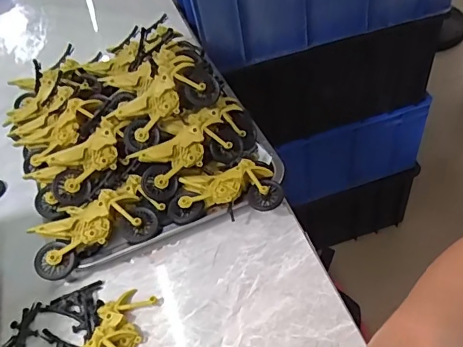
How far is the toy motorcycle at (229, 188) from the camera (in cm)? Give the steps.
Edge pixels: (176, 198), (282, 198)
Physical size ≈ 11.6 cm
Size in pixels = 282 − 176 = 106 px
Focal length ≈ 460 px
Distance from the camera = focal length × physical size ÷ size in pixels = 460 × 11.6 ÷ 106 = 50.3 cm
